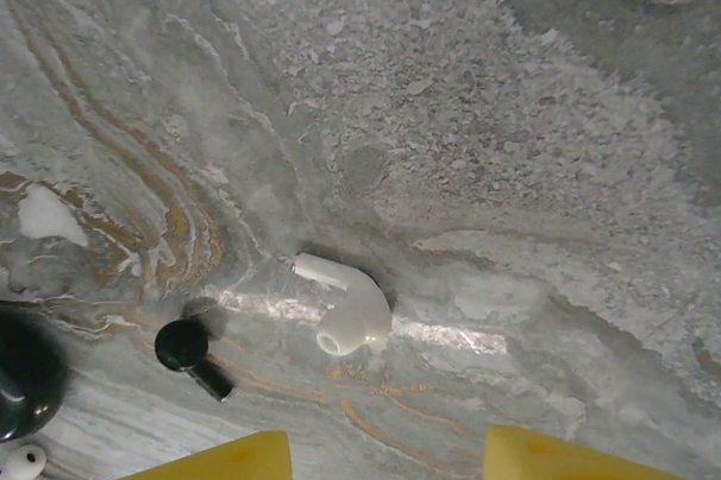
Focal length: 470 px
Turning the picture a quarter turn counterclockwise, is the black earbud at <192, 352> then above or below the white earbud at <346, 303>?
Below
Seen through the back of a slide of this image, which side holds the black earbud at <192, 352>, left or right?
Right
